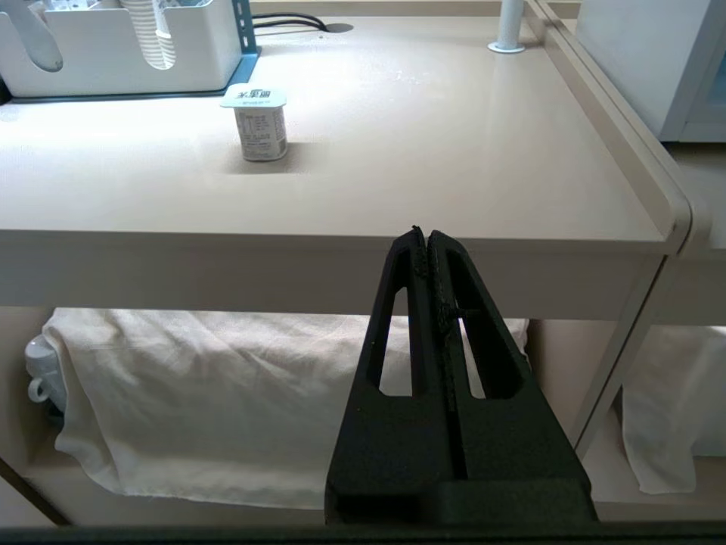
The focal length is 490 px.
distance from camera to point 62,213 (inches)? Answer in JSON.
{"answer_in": 17.5}
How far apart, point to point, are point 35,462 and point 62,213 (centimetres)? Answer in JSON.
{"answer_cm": 56.6}
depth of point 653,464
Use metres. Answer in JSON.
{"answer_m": 0.734}
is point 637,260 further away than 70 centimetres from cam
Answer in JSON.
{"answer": false}
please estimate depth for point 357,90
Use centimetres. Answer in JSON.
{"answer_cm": 64.6}
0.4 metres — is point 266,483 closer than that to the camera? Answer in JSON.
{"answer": false}
